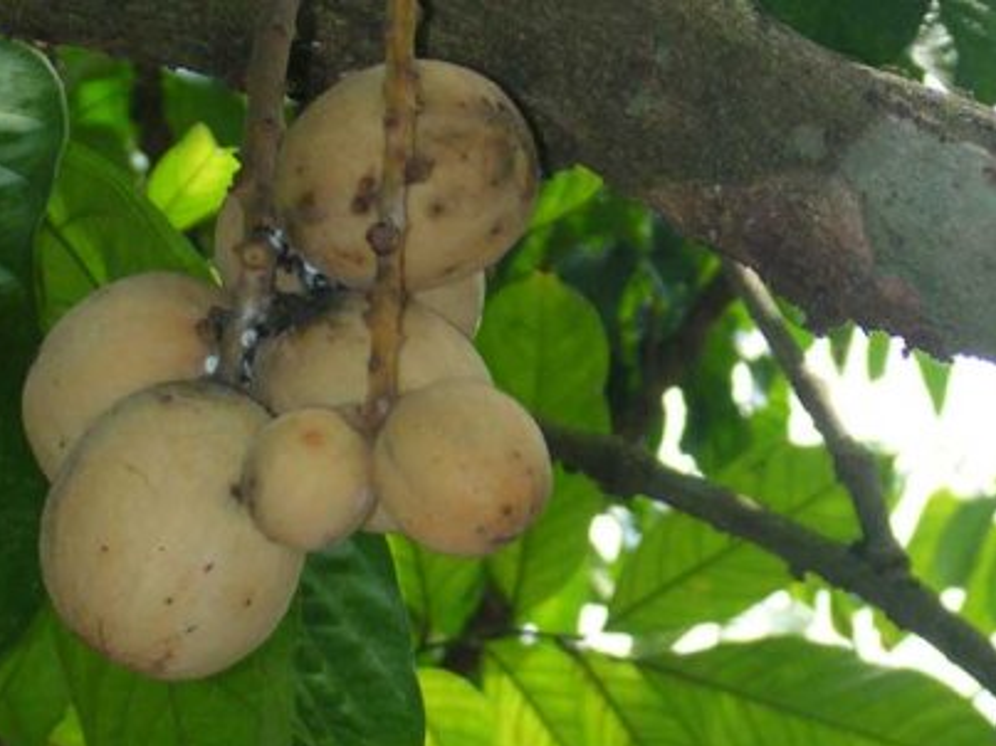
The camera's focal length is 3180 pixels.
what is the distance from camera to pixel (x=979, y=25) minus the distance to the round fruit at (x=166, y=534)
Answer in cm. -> around 11.6 cm
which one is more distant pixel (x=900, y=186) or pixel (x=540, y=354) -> pixel (x=540, y=354)
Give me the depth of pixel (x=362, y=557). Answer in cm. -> around 51.4 cm
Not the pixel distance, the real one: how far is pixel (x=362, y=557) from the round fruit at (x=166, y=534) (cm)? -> around 10.0 cm
